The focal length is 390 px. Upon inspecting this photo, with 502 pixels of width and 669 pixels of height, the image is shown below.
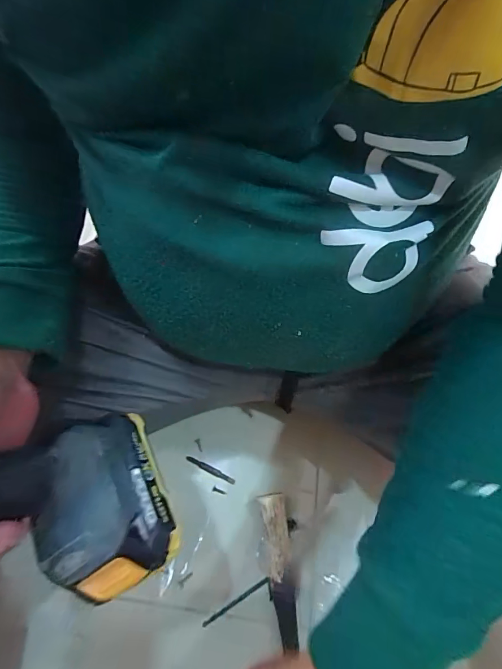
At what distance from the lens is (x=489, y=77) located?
0.137 metres

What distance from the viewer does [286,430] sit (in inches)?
19.09

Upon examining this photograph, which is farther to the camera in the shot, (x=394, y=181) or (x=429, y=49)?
(x=394, y=181)

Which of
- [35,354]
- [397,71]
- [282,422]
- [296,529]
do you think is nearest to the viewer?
[397,71]

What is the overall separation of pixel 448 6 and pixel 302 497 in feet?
1.455

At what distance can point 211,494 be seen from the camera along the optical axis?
0.467 metres

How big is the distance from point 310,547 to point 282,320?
0.256 meters

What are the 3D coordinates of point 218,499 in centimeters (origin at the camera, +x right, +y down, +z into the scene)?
(-3.4, 18.1, 46.4)

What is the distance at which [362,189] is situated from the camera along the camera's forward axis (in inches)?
7.73

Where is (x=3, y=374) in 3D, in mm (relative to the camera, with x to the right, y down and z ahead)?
(-154, 22, 255)

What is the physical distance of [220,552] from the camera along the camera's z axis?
442 millimetres

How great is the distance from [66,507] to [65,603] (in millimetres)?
232

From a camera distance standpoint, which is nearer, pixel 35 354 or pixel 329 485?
pixel 35 354

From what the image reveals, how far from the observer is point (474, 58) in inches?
5.23

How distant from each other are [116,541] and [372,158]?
0.939ft

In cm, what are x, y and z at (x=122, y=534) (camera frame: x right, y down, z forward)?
(-8.2, 12.8, 27.5)

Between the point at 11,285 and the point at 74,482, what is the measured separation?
0.148 m

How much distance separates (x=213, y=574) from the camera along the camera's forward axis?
0.434 meters

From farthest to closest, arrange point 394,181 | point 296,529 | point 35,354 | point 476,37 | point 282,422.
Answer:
1. point 282,422
2. point 296,529
3. point 35,354
4. point 394,181
5. point 476,37

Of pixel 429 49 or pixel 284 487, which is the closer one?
pixel 429 49

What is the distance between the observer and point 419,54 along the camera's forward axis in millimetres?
142

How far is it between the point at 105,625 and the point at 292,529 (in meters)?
0.208

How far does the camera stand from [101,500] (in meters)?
0.276
